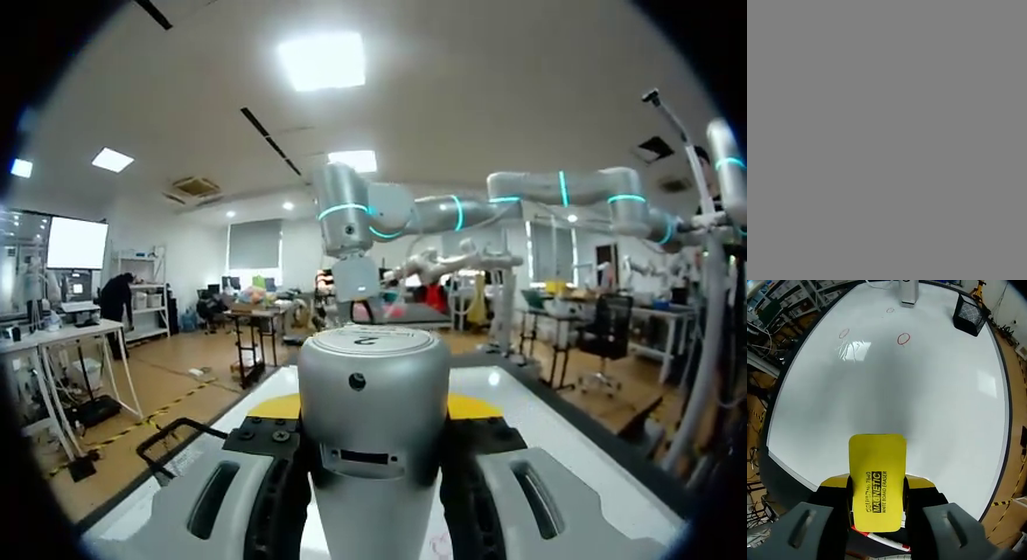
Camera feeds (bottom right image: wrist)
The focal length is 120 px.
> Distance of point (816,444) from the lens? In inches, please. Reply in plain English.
From where the picture was taken, point (816,444) is about 8.2 in away.
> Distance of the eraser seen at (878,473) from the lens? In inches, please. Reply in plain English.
From where the picture was taken, the eraser seen at (878,473) is about 3.5 in away.
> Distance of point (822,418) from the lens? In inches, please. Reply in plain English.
From where the picture was taken, point (822,418) is about 8.5 in away.
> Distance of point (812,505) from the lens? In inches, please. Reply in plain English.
From where the picture was taken, point (812,505) is about 1.9 in away.
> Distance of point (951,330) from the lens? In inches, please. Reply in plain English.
From where the picture was taken, point (951,330) is about 8.6 in away.
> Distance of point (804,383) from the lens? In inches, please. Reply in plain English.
From where the picture was taken, point (804,383) is about 9.4 in away.
